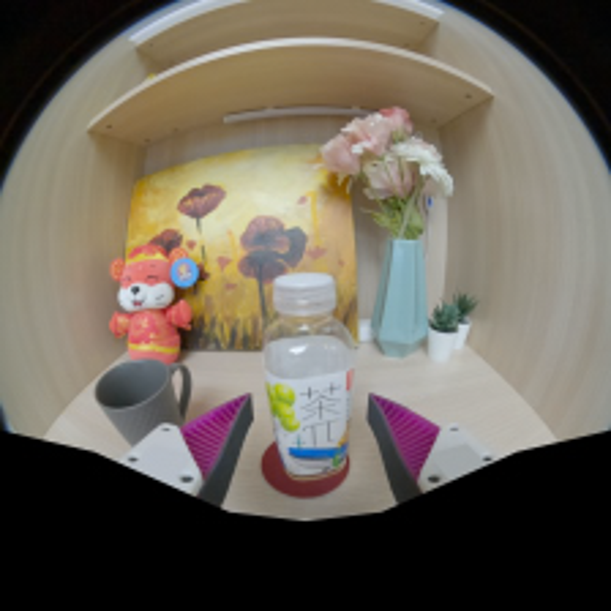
Prompt: Give the depth of the spot at (x=151, y=211) relative to the camera.
Response: The depth is 41.4 centimetres.

Prompt: How far would I have to move to get from the spot at (x=189, y=129) to the spot at (x=151, y=295) in a straight line?
Response: 41.3 centimetres or so.

Prompt: Tell me how much more distant the spot at (x=208, y=186) is than the spot at (x=405, y=298).
Response: The spot at (x=208, y=186) is 5.4 centimetres farther back.

Prompt: Based on this photo, what's the distance between the spot at (x=151, y=211) and the spot at (x=241, y=385)?
Response: Best guess: 41.7 centimetres.

